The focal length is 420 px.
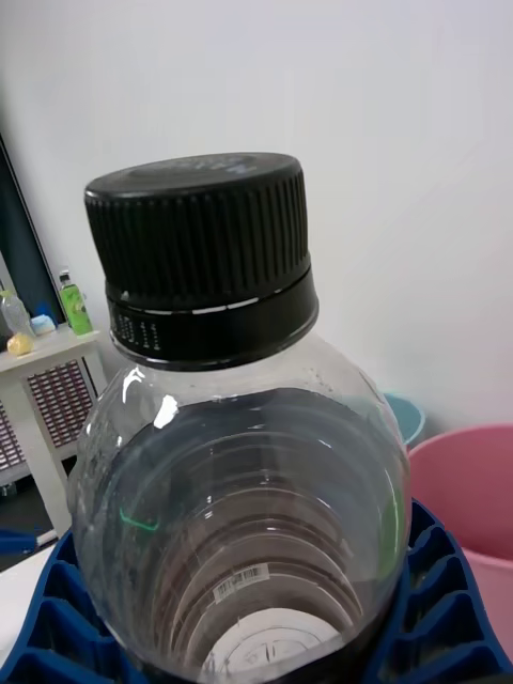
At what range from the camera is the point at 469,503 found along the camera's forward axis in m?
0.372

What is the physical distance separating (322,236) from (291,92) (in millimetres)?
169

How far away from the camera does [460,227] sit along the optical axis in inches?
14.54

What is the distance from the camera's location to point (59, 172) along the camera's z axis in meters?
1.591

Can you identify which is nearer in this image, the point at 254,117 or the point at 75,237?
the point at 254,117

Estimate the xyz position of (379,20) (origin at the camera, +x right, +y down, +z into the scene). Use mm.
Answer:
(113, -288, 368)

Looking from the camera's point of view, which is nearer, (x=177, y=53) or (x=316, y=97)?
(x=316, y=97)

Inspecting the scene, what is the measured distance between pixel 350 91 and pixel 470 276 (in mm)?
221

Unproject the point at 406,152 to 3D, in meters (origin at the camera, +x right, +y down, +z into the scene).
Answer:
(0.144, -0.180, 0.388)

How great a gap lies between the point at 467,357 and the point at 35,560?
783 mm

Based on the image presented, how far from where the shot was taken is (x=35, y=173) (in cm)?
204.5

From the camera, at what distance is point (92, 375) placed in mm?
3014

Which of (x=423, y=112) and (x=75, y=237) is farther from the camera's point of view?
(x=75, y=237)

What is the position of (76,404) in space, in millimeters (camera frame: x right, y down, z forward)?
(-1307, 442, 3119)

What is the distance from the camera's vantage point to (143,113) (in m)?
0.819

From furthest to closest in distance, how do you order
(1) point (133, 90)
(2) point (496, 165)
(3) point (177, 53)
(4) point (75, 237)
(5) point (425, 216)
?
1. (4) point (75, 237)
2. (1) point (133, 90)
3. (3) point (177, 53)
4. (5) point (425, 216)
5. (2) point (496, 165)

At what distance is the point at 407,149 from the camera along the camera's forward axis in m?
0.386

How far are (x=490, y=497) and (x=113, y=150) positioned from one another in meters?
1.054

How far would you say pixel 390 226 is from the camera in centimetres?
43.0

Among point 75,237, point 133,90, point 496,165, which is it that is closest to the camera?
point 496,165

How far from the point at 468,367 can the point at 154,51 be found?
2.330ft

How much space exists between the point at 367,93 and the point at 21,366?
119.6 cm

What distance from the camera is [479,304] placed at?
37.7 centimetres
